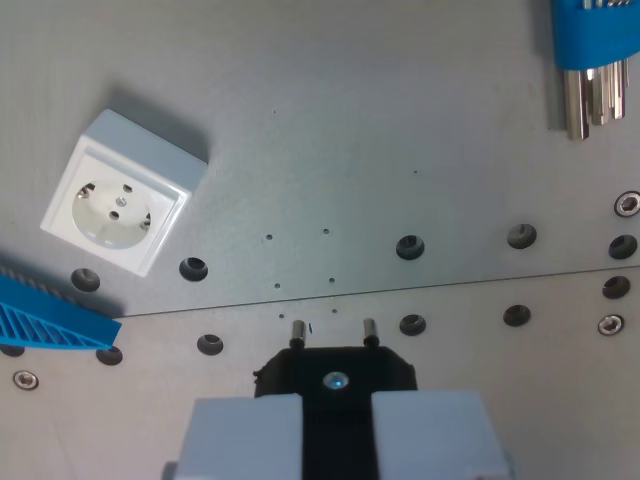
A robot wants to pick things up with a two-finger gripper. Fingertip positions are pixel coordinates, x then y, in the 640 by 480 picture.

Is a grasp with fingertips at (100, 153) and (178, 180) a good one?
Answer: No

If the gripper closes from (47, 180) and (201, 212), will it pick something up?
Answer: Yes

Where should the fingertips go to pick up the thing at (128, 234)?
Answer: [[56, 153], [195, 225]]

